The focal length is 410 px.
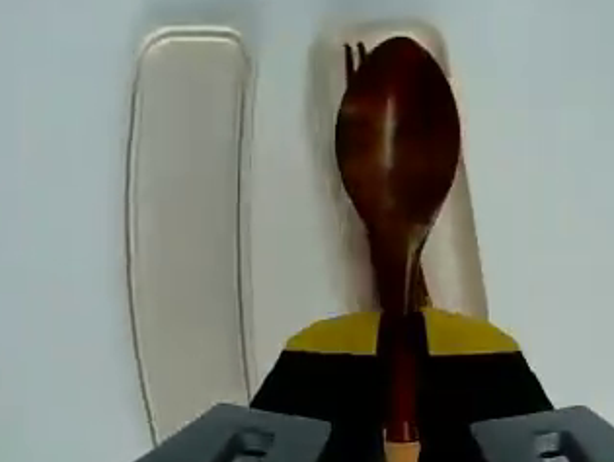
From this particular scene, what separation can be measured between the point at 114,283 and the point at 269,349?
74mm

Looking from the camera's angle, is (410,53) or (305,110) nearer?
(410,53)

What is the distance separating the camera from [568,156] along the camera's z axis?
0.161 metres

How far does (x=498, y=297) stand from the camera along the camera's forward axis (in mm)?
168

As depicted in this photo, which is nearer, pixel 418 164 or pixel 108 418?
pixel 418 164

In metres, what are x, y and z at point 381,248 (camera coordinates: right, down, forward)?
(0.022, 0.006, 0.124)

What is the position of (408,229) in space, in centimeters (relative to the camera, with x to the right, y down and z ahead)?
(3.0, 0.0, 12.2)

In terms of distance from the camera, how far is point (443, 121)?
12.1 centimetres

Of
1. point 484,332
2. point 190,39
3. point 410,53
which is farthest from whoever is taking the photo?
point 190,39

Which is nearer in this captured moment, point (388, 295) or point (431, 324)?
point (431, 324)

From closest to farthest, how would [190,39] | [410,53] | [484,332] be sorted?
1. [484,332]
2. [410,53]
3. [190,39]

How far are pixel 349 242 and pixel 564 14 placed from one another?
0.155 metres

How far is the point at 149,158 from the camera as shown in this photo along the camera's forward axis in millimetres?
166

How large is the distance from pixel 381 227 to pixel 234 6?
0.116 meters

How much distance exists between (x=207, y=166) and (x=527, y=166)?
0.138 meters

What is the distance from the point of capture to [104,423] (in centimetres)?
18.0

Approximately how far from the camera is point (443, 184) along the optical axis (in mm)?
123

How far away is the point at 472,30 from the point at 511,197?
79 millimetres

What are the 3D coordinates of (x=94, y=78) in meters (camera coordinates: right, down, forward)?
(-0.102, -0.062, 0.165)

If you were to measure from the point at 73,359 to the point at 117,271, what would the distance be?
0.059m

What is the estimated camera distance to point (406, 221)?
0.122 m

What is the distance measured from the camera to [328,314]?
0.170 meters

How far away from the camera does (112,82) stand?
0.541ft
